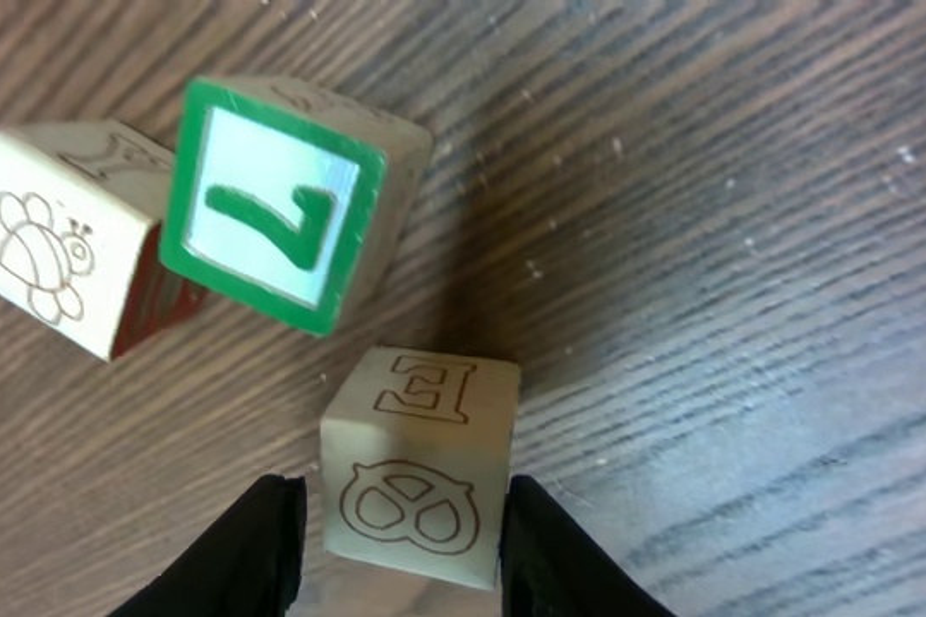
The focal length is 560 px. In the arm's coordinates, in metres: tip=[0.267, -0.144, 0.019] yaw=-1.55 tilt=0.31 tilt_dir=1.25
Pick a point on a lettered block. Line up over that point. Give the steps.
Lettered block: at (420, 461)
Spot straight below the gripper: (377, 506)
Error right in the picture ≈ 0.007 m
Error up in the picture ≈ 0.011 m
Picture right, in the arm's axes = (cos(yaw), sin(yaw)) = (cos(-1.55), sin(-1.55)) = (0.021, -1.000)
Picture up, in the arm's axes = (-sin(yaw), cos(yaw)) = (1.000, 0.021)
Move = error right * picture right + error up * picture up = 0.007 * (0.021, -1.000) + 0.011 * (1.000, 0.021) = (0.011, -0.007) m
Target = tip + move = (0.267, -0.144) + (0.011, -0.007) = (0.278, -0.151) m
Distance to move = sqrt(0.011^2 + (-0.007)^2) = 0.013 m
Lined up to begin with (within 0.02 m)? 0.013 < 0.02, so yes
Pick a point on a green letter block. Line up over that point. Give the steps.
Green letter block: at (330, 257)
Spot straight below the gripper: (377, 506)
Error right in the picture ≈ -0.006 m
Error up in the picture ≈ 0.044 m
Picture right, in the arm's axes = (cos(yaw), sin(yaw)) = (cos(-1.55), sin(-1.55)) = (0.021, -1.000)
Picture up, in the arm's axes = (-sin(yaw), cos(yaw)) = (1.000, 0.021)
Move = error right * picture right + error up * picture up = -0.006 * (0.021, -1.000) + 0.044 * (1.000, 0.021) = (0.044, 0.007) m
Target = tip + move = (0.267, -0.144) + (0.044, 0.007) = (0.311, -0.137) m
Distance to move = sqrt(0.044^2 + 0.007^2) = 0.045 m
Lined up to begin with (within 0.02 m)? 0.045 >= 0.02, so no
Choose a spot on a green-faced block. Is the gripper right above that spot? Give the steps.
Green-faced block: at (268, 203)
Spot straight below the gripper: (377, 506)
Error right in the picture ≈ -0.015 m
Error up in the picture ≈ 0.051 m
Picture right, in the arm's axes = (cos(yaw), sin(yaw)) = (cos(-1.55), sin(-1.55)) = (0.021, -1.000)
Picture up, in the arm's axes = (-sin(yaw), cos(yaw)) = (1.000, 0.021)
Move = error right * picture right + error up * picture up = -0.015 * (0.021, -1.000) + 0.051 * (1.000, 0.021) = (0.051, 0.016) m
Target = tip + move = (0.267, -0.144) + (0.051, 0.016) = (0.318, -0.128) m
Distance to move = sqrt(0.051^2 + 0.016^2) = 0.053 m
Lined up (within 0.02 m)? 0.053 >= 0.02, so no
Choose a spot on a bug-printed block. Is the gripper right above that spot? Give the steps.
Bug-printed block: at (48, 249)
Spot straight below the gripper: (377, 506)
Error right in the picture ≈ -0.056 m
Error up in the picture ≈ 0.042 m
Picture right, in the arm's axes = (cos(yaw), sin(yaw)) = (cos(-1.55), sin(-1.55)) = (0.021, -1.000)
Picture up, in the arm's axes = (-sin(yaw), cos(yaw)) = (1.000, 0.021)
Move = error right * picture right + error up * picture up = -0.056 * (0.021, -1.000) + 0.042 * (1.000, 0.021) = (0.041, 0.057) m
Target = tip + move = (0.267, -0.144) + (0.041, 0.057) = (0.308, -0.087) m
Distance to move = sqrt(0.041^2 + 0.057^2) = 0.070 m
Lined up (within 0.02 m)? 0.070 >= 0.02, so no
